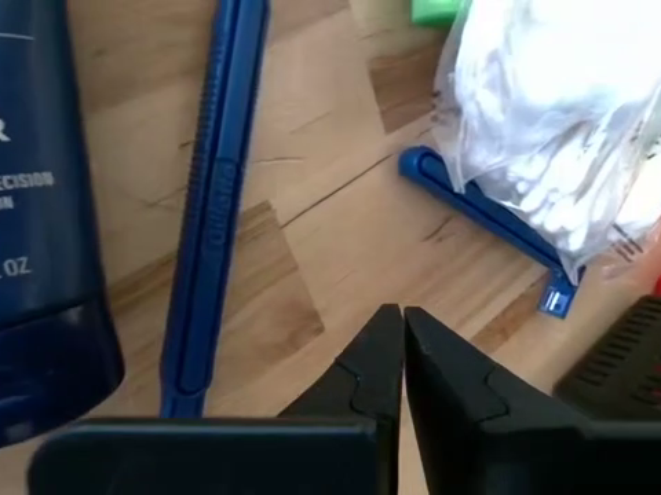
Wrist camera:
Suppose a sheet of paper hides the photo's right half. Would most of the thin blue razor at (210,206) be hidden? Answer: No.
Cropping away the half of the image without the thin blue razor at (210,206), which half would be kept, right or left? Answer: Left.
